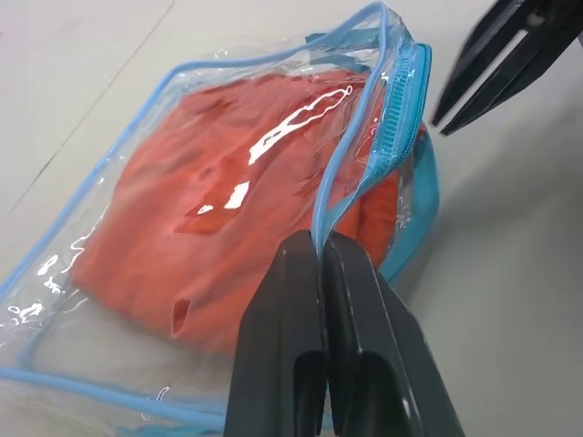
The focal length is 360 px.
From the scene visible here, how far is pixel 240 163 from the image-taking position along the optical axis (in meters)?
0.16

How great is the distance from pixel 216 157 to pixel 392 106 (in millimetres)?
89

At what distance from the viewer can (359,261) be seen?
2.91 inches

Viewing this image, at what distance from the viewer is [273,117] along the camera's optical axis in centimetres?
16.8

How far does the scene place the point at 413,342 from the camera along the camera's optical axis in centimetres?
6.0

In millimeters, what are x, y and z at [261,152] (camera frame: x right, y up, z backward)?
(-13, 30, -160)

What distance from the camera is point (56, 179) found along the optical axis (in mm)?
296

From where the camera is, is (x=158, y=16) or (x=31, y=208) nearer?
(x=31, y=208)

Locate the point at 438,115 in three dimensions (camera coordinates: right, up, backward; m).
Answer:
(0.071, 0.051, -0.174)

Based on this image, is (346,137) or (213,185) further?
(213,185)

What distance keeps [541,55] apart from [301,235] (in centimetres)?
13.9

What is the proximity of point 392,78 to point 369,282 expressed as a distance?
8.5 centimetres

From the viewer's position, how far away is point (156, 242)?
0.16 meters

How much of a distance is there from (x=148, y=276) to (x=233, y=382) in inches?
4.52

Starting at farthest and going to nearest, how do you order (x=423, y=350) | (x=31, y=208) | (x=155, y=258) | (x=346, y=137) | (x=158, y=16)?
(x=158, y=16)
(x=31, y=208)
(x=155, y=258)
(x=346, y=137)
(x=423, y=350)

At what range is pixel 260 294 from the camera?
0.07 metres

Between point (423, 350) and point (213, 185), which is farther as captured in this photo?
point (213, 185)

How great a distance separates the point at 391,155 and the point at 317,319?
6.6cm

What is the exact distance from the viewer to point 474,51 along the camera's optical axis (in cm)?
15.4

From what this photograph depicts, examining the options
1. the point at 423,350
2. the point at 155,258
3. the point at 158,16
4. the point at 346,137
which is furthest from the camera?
the point at 158,16

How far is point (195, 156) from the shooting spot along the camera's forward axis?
18.1 cm

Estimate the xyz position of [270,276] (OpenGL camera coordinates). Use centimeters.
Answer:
(-0.4, -1.1, -7.2)
